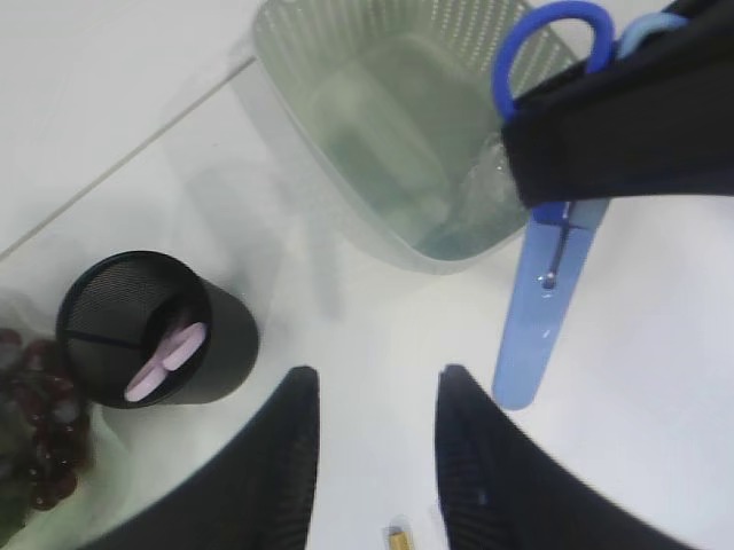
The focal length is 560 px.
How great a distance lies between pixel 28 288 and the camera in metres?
0.410

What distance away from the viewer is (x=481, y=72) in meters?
0.418

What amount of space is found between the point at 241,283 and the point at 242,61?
0.179 meters

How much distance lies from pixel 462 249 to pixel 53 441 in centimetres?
28.5

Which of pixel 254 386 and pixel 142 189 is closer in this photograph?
pixel 254 386

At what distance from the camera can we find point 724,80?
0.340 ft

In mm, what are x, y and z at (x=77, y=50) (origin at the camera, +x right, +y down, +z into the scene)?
(-232, -165, 456)

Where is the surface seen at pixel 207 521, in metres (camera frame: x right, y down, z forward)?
(-0.019, 0.031, 0.066)

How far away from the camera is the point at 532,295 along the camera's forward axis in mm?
173

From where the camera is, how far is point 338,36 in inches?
16.20

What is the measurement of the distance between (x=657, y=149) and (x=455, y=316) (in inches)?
11.03

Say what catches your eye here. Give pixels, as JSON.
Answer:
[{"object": "clear plastic sheet", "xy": [396, 125]}]

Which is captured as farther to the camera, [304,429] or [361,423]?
[361,423]

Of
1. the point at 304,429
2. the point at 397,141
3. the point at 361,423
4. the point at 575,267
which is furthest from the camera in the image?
the point at 397,141

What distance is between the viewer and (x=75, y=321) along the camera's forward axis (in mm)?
304

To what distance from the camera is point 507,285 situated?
39.3 centimetres

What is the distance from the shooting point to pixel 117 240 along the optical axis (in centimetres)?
41.5

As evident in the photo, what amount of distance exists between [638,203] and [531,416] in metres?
0.169
